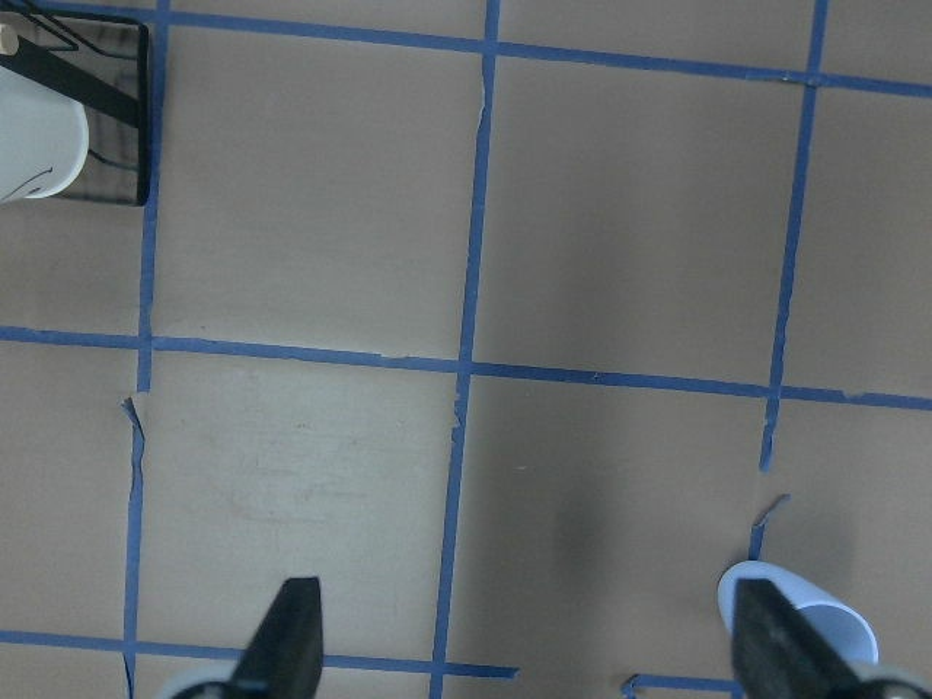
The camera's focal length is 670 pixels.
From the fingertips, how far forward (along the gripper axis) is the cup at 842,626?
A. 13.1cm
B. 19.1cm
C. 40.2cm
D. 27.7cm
D.
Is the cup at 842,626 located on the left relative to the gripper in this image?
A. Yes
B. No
B.
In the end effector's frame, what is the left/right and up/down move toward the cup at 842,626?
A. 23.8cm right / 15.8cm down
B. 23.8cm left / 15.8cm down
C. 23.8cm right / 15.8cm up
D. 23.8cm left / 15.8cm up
A.
